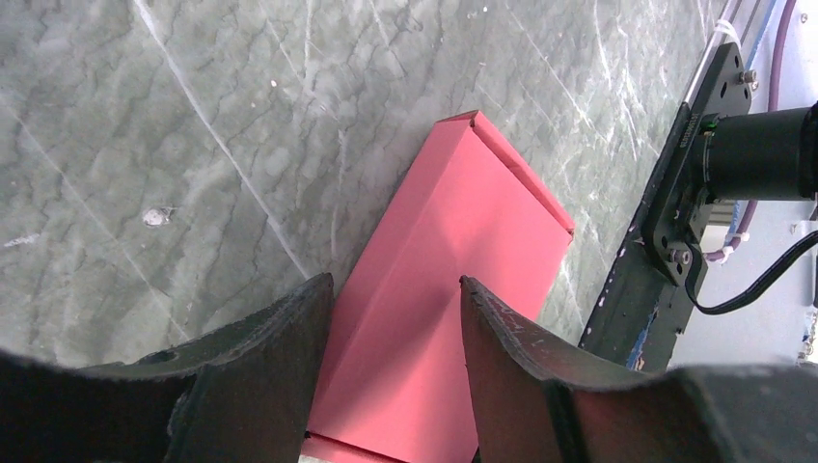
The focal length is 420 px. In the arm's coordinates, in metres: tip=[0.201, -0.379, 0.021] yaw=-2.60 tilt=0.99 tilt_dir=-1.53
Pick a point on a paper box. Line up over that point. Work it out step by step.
Paper box: at (476, 222)
Going straight down, the gripper lands at: (391, 282)
Error right in the image ≈ 0.033 m
Error up in the image ≈ 0.021 m
Image right, in the arm's axes = (cos(yaw), sin(yaw)) = (cos(-2.60), sin(-2.60)) = (-0.857, -0.516)
Image up, in the arm's axes = (-sin(yaw), cos(yaw)) = (0.516, -0.857)
Move = error right × image right + error up × image up = 0.033 × (-0.857, -0.516) + 0.021 × (0.516, -0.857) = (-0.017, -0.035) m
Goal = tip + move = (0.201, -0.379) + (-0.017, -0.035) = (0.184, -0.414) m
Distance to move = √((-0.017)² + (-0.035)²) = 0.039 m
Lined up before the move (within 0.02 m)? 0.039 ≥ 0.02, so no
